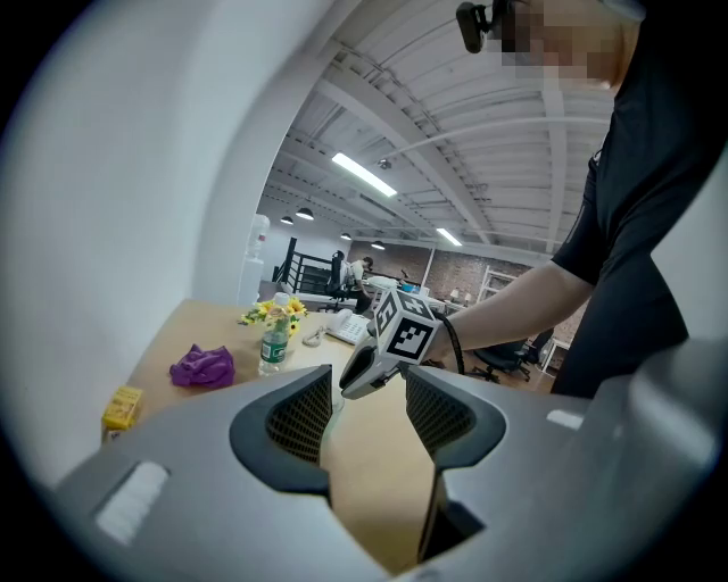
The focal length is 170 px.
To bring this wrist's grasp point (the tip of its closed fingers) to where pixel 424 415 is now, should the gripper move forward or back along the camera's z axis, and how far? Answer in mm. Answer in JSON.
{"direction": "back", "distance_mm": 21}

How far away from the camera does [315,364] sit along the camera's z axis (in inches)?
20.25

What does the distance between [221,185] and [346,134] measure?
2340mm

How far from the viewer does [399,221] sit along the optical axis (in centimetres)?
512.4

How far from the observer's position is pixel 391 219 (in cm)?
510.8

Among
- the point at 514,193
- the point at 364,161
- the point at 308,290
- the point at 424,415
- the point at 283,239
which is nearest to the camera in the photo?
the point at 424,415

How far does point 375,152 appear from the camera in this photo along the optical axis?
8.039 feet

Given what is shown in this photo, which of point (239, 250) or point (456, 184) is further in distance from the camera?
point (456, 184)

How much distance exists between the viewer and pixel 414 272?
5.210 meters

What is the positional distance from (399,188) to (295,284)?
3.091 metres

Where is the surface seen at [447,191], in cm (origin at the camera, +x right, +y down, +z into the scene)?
(135.6, -158.5, 246.7)

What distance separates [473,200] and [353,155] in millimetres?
2445

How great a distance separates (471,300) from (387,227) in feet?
10.814

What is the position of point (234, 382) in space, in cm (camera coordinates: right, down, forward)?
(-31.1, 22.8, 32.1)

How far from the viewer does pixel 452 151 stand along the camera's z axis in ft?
6.197

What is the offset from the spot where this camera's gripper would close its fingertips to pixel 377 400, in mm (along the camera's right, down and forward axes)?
(24, 263, 316)

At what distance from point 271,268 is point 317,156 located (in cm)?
361.0

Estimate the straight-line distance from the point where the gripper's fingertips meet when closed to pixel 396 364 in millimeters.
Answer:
135

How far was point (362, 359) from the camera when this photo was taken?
295mm

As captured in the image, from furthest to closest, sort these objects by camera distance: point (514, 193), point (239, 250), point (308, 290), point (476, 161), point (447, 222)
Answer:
1. point (447, 222)
2. point (308, 290)
3. point (514, 193)
4. point (476, 161)
5. point (239, 250)

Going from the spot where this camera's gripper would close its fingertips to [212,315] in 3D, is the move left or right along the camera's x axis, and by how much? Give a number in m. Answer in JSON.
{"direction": "left", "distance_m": 0.615}

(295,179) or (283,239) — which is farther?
(283,239)

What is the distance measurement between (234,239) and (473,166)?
305.2 cm

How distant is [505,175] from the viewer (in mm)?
1842

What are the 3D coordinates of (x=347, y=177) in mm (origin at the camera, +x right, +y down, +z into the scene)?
(-370, -2270, 3199)

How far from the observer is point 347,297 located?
3130mm

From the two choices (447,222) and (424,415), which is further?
(447,222)
